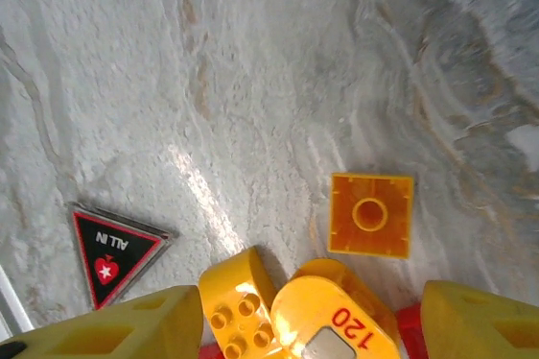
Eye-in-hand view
**Counting pixel rows from the top of the image, which of the yellow rounded brick at [236, 324] or the dark red-edged triangle has the lower row index?
a. the yellow rounded brick b. the dark red-edged triangle**
b. the dark red-edged triangle

**In image terms, which way, right or left, should the gripper shift to go from the upturned orange square brick at [369, 214] over to the dark red-edged triangle?
a. left b. right**
a. left

**To centre the upturned orange square brick at [369, 214] in view, should the wrist camera pan right or left?
a. right b. left**
a. right

**Tapping the yellow rounded brick at [236, 324] on its left side as the camera sees it: will that move the yellow rounded brick at [236, 324] away from the dark red-edged triangle?
a. yes b. no**
a. yes

**With scissors working down from the picture's top, which of the upturned orange square brick at [369, 214] or the yellow rounded brick at [236, 324] do they reach first?
a. the yellow rounded brick b. the upturned orange square brick**
b. the upturned orange square brick

